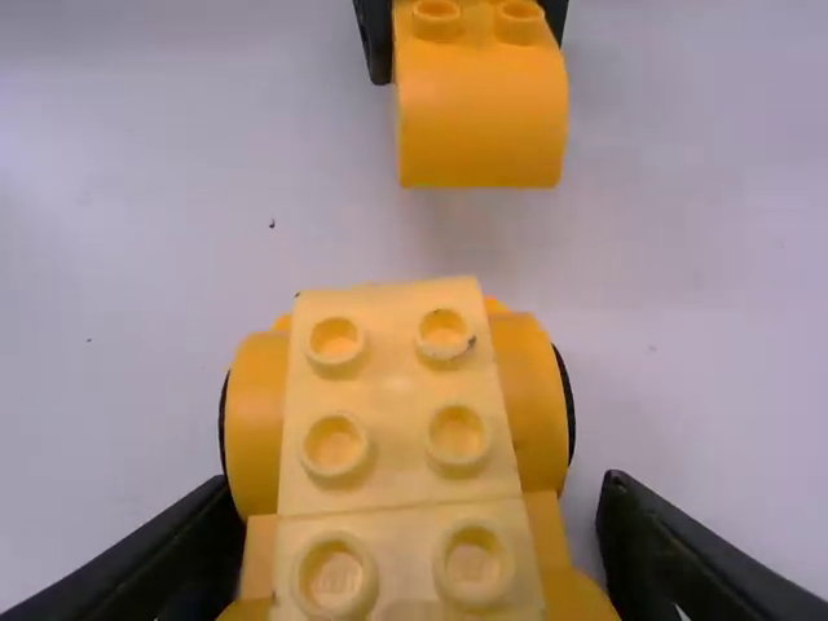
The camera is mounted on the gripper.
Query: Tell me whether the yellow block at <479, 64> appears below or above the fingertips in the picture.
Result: above
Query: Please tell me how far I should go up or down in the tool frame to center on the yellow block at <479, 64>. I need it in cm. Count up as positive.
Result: +7.4
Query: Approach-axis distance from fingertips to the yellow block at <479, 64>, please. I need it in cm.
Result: 3.3
